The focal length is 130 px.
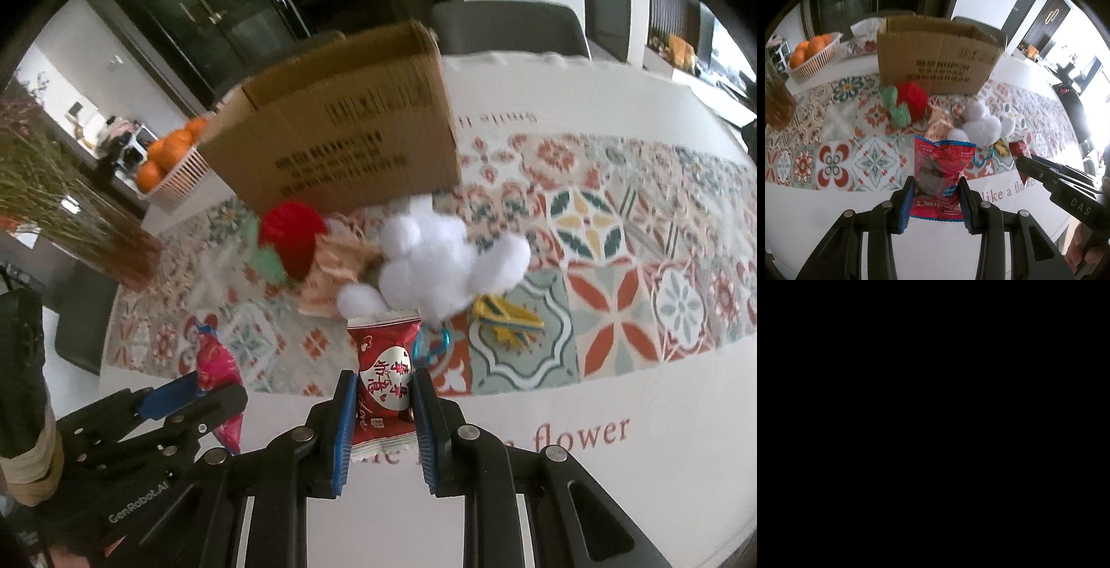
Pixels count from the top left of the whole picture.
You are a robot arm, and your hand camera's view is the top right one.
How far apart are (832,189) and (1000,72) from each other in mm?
622

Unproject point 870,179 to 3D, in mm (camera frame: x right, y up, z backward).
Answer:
(-113, -56, -206)

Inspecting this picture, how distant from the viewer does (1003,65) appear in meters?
0.449

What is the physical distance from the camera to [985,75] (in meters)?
0.242

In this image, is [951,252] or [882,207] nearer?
[882,207]

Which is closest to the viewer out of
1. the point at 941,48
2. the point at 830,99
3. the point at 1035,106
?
the point at 941,48

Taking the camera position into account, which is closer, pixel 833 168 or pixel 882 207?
pixel 882 207

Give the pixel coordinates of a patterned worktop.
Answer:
(804, 137)

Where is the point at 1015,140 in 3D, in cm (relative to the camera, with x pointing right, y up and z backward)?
(9.9, 0.7, -14.4)

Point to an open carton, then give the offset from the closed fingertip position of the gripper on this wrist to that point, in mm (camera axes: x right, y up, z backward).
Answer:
(938, 62), offset (3, 183, -70)

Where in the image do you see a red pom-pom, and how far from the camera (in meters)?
(911, 101), 0.212 meters

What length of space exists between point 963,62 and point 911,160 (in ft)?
0.672

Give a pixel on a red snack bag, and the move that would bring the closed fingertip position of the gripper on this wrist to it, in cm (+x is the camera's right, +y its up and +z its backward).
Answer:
(942, 170), offset (0.5, 1.6, 2.7)

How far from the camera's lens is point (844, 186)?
0.190m

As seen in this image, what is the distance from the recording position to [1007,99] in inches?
13.88

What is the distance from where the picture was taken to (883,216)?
0.066 metres

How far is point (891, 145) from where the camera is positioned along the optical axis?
9.27 inches

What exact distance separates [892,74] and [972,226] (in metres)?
0.250

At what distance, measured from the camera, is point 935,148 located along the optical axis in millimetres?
107

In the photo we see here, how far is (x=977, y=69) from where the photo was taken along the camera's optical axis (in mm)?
225

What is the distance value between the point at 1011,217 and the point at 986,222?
2.0cm
